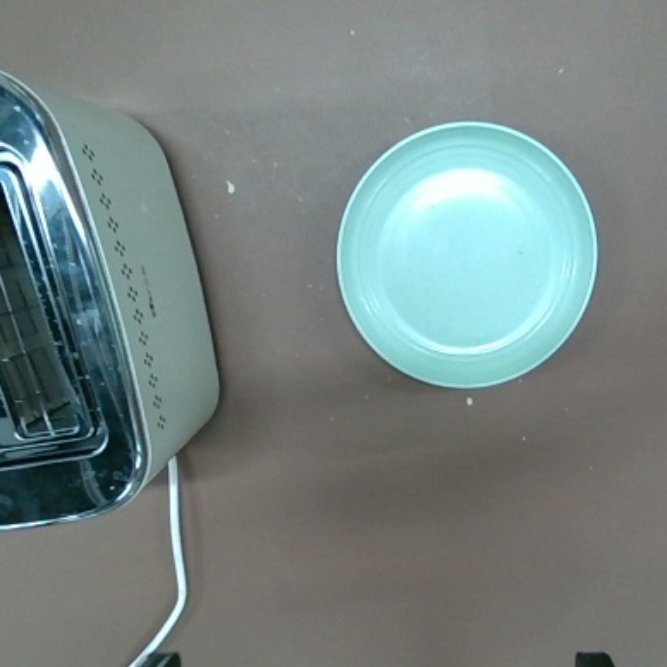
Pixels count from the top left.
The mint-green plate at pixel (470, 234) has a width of 197 mm.
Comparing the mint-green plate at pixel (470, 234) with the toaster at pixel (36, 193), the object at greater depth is the mint-green plate.
